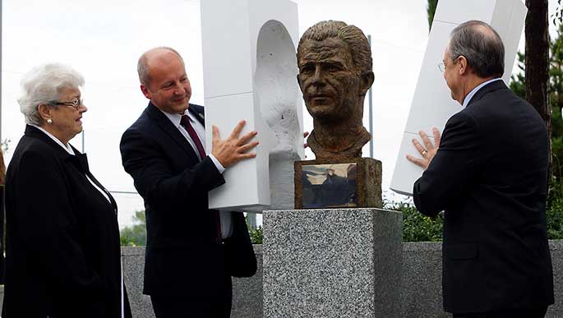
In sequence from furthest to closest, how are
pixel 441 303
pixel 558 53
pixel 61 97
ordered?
pixel 558 53, pixel 441 303, pixel 61 97

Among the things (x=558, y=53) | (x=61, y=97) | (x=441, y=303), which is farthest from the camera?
(x=558, y=53)

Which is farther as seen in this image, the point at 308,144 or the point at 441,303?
the point at 441,303

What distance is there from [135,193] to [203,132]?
6.34m

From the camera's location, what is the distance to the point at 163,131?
5188mm

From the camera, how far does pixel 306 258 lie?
490 centimetres

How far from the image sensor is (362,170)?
15.9 feet

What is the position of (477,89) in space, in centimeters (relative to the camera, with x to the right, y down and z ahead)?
(90, -32, 433)

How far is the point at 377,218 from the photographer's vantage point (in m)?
4.82

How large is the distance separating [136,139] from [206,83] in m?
0.50

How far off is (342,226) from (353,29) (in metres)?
1.08

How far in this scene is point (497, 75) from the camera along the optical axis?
4351 millimetres

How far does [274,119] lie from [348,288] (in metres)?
1.18

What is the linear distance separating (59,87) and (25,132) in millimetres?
288

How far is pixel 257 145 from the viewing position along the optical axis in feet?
16.5

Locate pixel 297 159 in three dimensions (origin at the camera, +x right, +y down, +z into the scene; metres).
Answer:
(0.09, 0.00, 5.55)

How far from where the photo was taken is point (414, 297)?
641 centimetres

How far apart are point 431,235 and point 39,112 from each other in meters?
3.48

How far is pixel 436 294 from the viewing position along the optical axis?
6394 mm

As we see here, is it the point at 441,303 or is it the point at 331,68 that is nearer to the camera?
the point at 331,68

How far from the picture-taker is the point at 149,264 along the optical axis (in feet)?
16.9

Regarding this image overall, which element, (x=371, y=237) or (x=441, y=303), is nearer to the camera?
(x=371, y=237)

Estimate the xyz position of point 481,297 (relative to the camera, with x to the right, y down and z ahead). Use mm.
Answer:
(867, 603, 4097)
